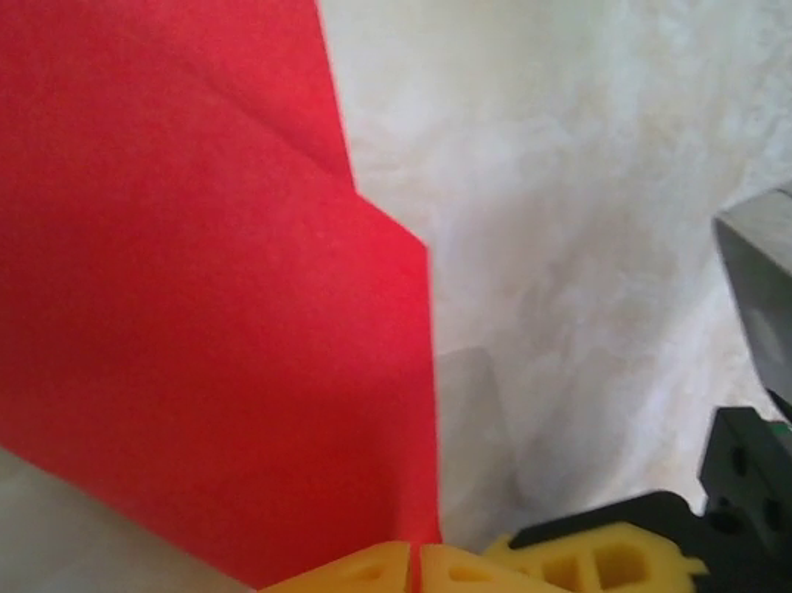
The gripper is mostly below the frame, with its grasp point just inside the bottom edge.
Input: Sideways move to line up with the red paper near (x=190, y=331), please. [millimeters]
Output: Left by 29mm.
